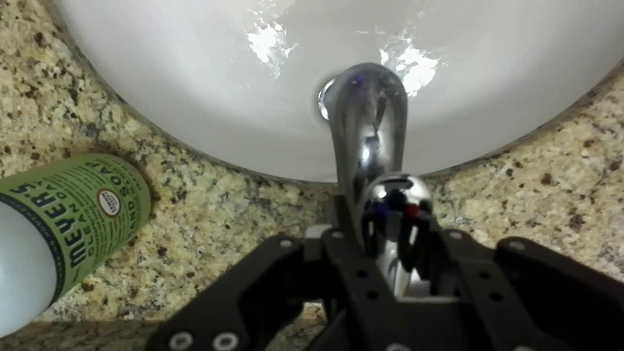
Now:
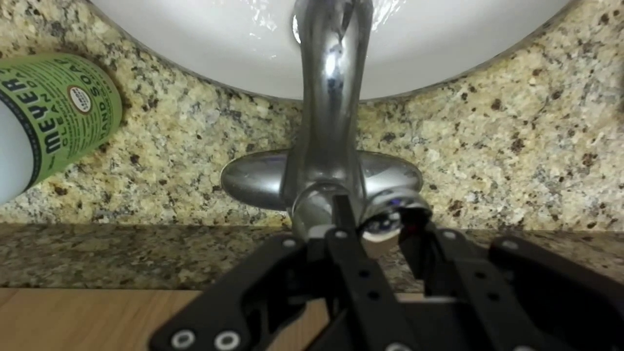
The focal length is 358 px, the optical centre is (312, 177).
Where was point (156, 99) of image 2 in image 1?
[184, 191]
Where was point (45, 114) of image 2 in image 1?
[72, 226]
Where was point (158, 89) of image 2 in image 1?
[187, 181]
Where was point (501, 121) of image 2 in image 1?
[555, 196]
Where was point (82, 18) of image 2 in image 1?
[116, 118]
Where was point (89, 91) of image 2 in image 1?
[118, 192]
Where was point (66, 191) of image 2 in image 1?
[92, 287]
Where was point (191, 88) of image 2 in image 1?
[219, 178]
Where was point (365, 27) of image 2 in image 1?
[401, 119]
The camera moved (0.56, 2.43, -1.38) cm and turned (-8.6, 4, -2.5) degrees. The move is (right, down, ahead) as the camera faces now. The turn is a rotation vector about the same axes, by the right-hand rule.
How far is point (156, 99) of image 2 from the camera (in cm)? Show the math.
Same point in image 1: (184, 191)
Lens distortion: small
Corrected for the turn = (184, 191) rotated by (8.6, -4, 2.5) degrees = (155, 130)
Shift in y = 130 − 99 = 31 px
Pixels from centre = 130 − 177 = -47 px
Depth = (focal length × move down − pixels from centre × move ahead) / shift = (358 × 2.43 − (-47) × (-1.38)) / 31 = (869.94 − 64.86) / 31 = 805.08 / 31 = 26.0 cm
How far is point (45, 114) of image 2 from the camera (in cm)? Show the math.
Same point in image 1: (72, 226)
Lens distortion: small
Corrected for the turn = (72, 226) rotated by (8.6, -4, 2.5) degrees = (35, 162)
Shift in y = 162 − 114 = 48 px
Pixels from centre = 162 − 177 = -15 px
Depth = (focal length × move down − pixels from centre × move ahead) / shift = (358 × 2.43 − (-15) × (-1.38)) / 48 = (869.94 − 20.7) / 48 = 849.24 / 48 = 17.7 cm
